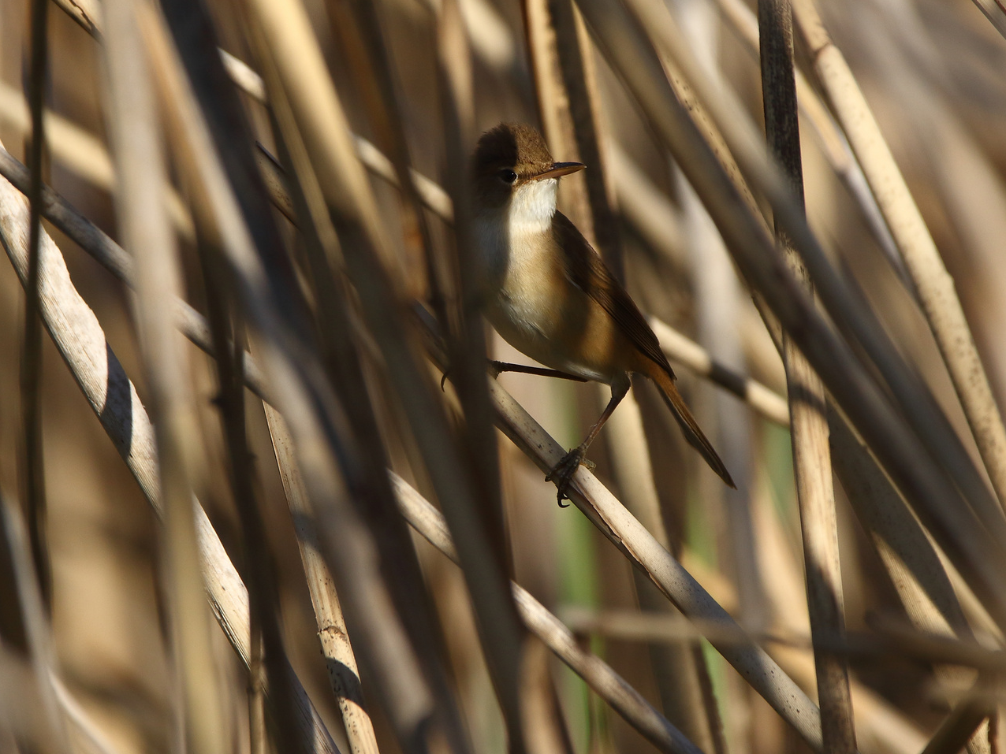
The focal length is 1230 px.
From where the camera is, is the surface at (487, 564) the more distant one compared to the reed warbler perched on reed at (561, 287)? -> no
Does the camera see the surface at (223, 203) at a greater distance than the surface at (918, 95)? -> no
how far is it the reed warbler perched on reed at (561, 287) to the surface at (487, 564)
No need to be exact. Reply in plain English. -> Somewhere around 17 cm.
the depth at the surface at (184, 8)? No need to be exact. Reply in plain English. -> Close to 17 cm.
Not the pixel distance, the real one: how far is the surface at (918, 95) from the surface at (184, 8)? No need to be exact. Reply in plain English. -> About 22 cm.
